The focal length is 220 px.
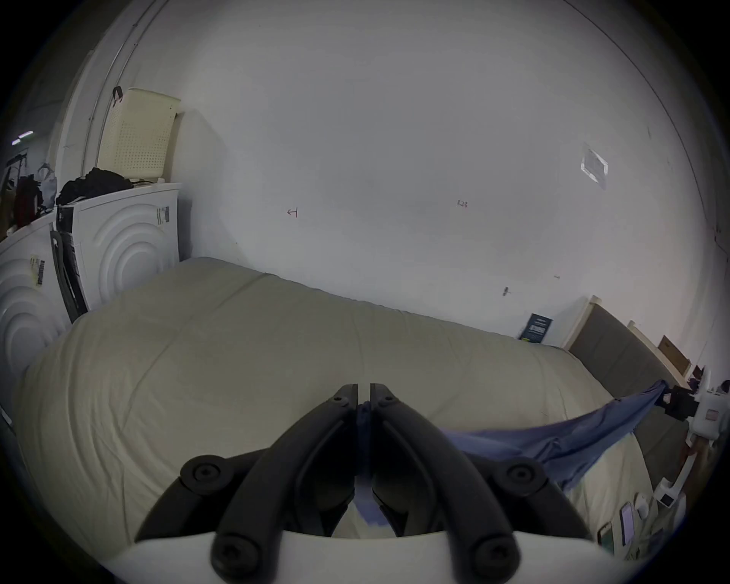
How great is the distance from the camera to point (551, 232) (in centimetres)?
69.5

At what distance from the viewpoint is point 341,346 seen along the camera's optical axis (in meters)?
0.552

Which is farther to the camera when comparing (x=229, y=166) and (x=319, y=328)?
(x=229, y=166)

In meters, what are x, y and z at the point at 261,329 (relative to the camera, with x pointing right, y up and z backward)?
(-0.278, -0.096, -0.530)

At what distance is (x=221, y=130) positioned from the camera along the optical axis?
0.671 meters

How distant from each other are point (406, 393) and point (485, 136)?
2.987ft

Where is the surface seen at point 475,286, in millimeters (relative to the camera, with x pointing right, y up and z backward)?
(467, 26, -844)

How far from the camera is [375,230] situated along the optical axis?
0.804 meters

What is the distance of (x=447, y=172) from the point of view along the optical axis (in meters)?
0.683

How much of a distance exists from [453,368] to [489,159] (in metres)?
0.761

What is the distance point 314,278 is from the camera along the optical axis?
911 mm

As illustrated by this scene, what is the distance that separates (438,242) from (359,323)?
1.427 ft

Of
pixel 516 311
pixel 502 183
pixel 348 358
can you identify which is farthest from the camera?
pixel 516 311

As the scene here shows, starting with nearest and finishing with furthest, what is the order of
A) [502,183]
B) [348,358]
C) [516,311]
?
[348,358]
[502,183]
[516,311]

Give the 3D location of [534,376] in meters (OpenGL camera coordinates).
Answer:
(0.608, -0.302, -0.583)

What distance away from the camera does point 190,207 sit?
2.749 feet

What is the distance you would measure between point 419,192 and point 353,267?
15.52 inches

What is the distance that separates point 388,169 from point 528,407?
907 mm

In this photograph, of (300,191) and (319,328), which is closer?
(319,328)

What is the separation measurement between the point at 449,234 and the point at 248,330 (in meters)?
0.757

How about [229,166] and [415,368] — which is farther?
[229,166]

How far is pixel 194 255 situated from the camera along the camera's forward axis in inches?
37.19

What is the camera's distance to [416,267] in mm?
842
